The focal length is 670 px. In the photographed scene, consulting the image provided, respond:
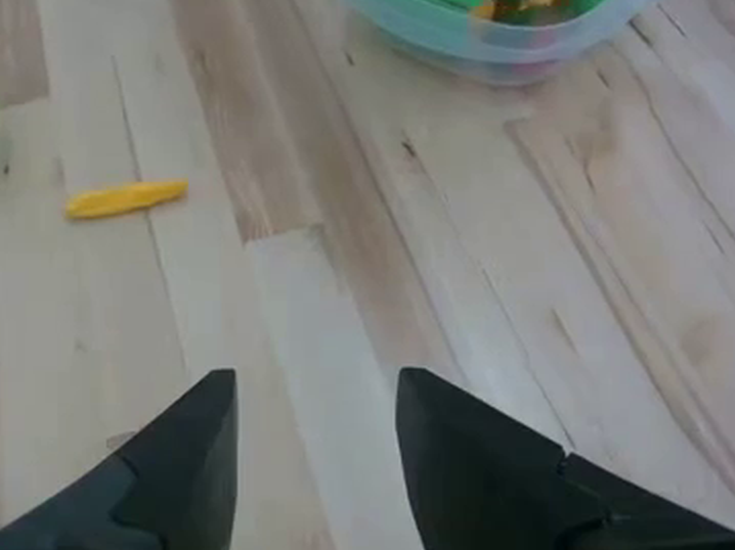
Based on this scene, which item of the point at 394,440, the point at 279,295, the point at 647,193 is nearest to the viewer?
the point at 394,440

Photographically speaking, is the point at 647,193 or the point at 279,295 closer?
the point at 279,295

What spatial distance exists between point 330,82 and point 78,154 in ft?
0.508

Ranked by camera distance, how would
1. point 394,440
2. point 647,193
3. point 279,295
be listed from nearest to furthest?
point 394,440
point 279,295
point 647,193

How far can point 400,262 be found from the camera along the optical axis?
1.122 feet

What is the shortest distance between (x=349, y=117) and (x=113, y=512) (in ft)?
1.135

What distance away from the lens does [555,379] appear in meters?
0.316

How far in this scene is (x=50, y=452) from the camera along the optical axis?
0.952ft

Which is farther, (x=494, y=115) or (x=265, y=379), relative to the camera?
(x=494, y=115)

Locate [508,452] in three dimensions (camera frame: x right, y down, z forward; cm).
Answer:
(1.5, 2.0, 7.8)

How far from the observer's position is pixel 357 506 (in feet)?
0.939

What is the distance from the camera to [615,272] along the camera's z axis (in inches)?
13.48

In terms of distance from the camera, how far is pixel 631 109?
0.390 meters

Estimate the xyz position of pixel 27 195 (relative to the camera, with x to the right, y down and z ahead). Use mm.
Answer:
(-195, -46, 357)

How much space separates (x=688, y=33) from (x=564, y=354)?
0.220m

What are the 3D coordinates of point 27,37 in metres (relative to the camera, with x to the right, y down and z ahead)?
(-0.226, -0.160, 0.415)

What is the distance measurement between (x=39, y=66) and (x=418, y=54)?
0.784ft

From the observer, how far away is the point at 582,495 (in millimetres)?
69

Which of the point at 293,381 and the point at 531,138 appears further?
the point at 531,138

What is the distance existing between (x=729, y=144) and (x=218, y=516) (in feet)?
1.229

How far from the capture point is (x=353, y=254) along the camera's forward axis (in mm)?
344

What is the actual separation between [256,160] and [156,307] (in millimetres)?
102

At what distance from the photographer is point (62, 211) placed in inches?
13.85
